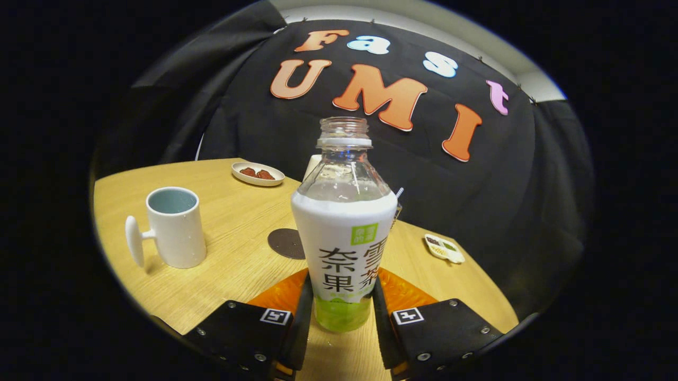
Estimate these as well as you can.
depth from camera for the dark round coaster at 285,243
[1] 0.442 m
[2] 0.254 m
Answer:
[2]
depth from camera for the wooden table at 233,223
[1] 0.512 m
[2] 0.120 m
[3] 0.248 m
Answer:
[3]
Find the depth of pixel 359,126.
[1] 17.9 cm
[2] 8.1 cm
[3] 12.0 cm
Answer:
[2]
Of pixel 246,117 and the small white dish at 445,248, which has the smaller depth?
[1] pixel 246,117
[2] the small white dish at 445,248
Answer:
[2]
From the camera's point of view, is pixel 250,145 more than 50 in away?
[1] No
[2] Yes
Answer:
[1]
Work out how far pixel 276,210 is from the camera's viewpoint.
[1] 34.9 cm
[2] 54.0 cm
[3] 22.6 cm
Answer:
[1]
